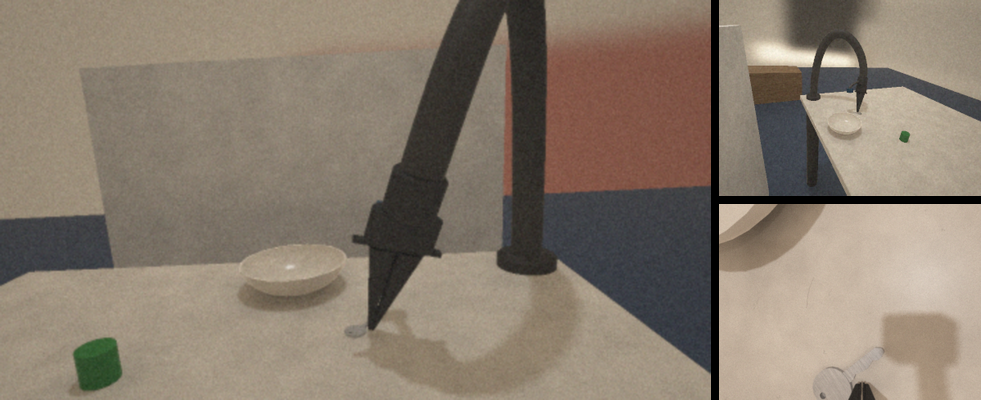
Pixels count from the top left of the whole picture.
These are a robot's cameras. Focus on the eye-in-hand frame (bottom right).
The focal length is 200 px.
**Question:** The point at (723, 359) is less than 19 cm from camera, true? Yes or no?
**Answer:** Yes.

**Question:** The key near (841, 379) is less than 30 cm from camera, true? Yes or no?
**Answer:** Yes.

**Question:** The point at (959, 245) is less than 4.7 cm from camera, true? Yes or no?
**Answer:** No.

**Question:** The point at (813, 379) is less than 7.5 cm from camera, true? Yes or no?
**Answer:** No.

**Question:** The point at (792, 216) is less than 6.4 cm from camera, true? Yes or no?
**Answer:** No.

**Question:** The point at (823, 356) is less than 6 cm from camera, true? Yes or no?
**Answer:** No.

